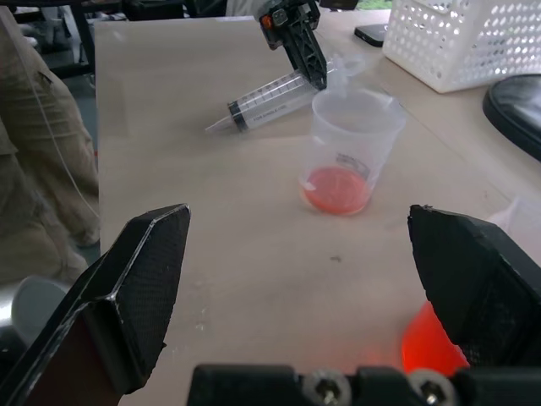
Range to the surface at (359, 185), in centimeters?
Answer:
About 28.3 cm.
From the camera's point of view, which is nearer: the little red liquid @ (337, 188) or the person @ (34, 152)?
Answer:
The little red liquid.
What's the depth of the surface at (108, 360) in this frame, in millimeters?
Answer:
About 63 mm.
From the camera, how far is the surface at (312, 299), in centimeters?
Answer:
About 23.0 cm.
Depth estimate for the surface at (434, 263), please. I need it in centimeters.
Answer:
About 8.6 cm.
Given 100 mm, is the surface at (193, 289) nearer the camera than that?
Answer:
No.
